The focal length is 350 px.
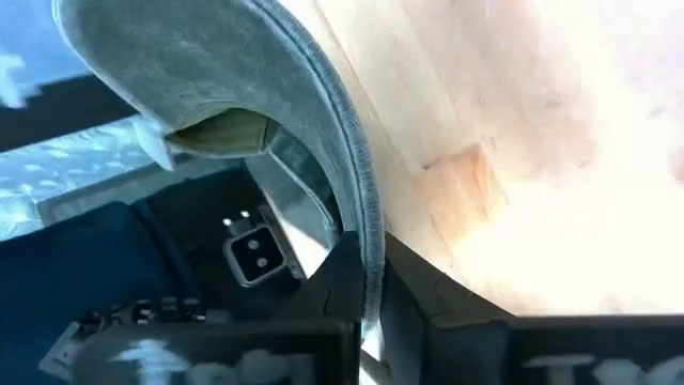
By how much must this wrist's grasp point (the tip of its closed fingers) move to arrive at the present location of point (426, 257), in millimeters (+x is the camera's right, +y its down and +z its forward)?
(37, 18, 84)

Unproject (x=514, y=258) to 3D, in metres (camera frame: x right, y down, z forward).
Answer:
(0.075, 0.029, 0.149)

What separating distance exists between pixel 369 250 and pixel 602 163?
0.085m

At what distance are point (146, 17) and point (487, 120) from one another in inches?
5.31

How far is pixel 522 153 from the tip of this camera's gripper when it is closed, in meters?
0.069

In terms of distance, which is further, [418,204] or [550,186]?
[418,204]

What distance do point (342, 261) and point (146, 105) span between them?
13.5cm

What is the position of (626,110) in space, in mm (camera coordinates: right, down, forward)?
(84, -24, 101)

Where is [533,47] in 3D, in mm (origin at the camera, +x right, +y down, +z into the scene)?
(64, -48, 113)

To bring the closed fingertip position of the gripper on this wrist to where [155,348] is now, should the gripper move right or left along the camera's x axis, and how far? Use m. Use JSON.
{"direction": "left", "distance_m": 0.028}

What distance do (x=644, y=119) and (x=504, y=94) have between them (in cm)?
4.2

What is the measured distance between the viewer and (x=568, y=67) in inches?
4.26

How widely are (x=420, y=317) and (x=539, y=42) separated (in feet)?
0.327

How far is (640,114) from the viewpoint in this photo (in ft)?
0.324

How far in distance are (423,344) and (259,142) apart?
0.144 metres

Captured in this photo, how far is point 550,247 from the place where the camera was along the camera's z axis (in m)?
0.134

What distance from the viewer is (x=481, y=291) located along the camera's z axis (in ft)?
0.559

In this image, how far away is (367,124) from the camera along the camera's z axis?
0.624 feet

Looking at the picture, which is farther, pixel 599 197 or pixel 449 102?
pixel 449 102

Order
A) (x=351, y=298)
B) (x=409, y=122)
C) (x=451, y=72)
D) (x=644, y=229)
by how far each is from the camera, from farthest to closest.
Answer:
1. (x=409, y=122)
2. (x=451, y=72)
3. (x=644, y=229)
4. (x=351, y=298)

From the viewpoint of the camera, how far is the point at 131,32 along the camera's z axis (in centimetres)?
13.4

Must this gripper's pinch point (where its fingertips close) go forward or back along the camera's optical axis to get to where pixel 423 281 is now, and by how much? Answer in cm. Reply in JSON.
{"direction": "back", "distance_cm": 3.7}

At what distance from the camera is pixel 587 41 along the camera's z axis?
0.102 metres

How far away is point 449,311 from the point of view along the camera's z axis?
0.060m

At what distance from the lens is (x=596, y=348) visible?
1.34 inches

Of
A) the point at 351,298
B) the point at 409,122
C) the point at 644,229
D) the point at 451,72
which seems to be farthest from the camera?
the point at 409,122

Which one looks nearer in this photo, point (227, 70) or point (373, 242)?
point (373, 242)
